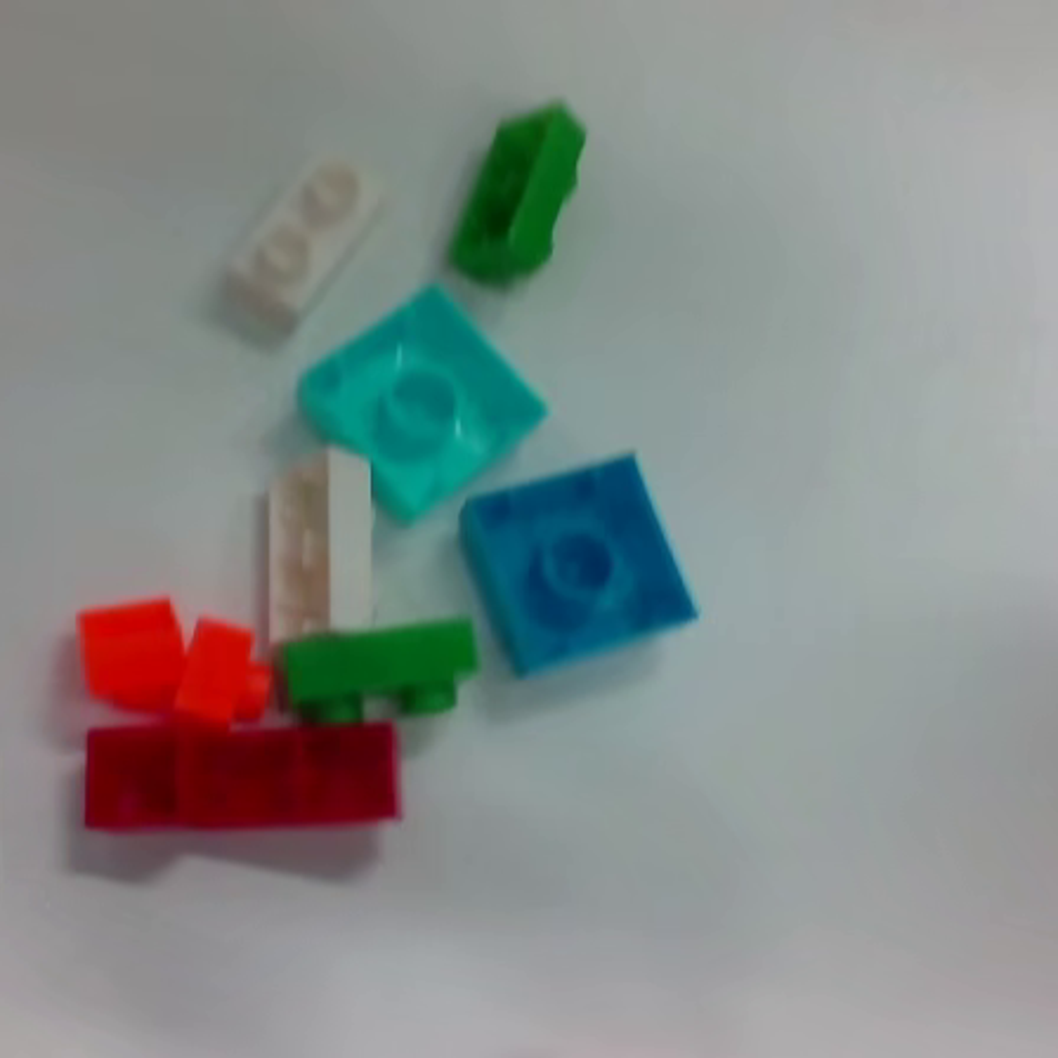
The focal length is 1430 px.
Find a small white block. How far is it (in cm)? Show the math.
Pixel: (312, 230)
Endpoints: (252, 308), (357, 168)
Apparent size = √((357 - 252)² + (308 - 168)²) = 175 px
Physical size ≈ 3.2 cm
Depth = focal length · physical size / apparent size = 1430 · 3.2 / 175 = 26.1 cm
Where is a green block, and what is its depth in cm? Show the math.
Pixel: (527, 178)
Endpoints: (489, 282), (552, 104)
Apparent size = √((552 - 489)² + (282 - 104)²) = 189 px
Physical size ≈ 3.4 cm
Depth = focal length · physical size / apparent size = 1430 · 3.4 / 189 = 25.7 cm
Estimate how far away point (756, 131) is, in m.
0.283
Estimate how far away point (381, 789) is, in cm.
22.3
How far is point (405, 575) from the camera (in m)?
0.246
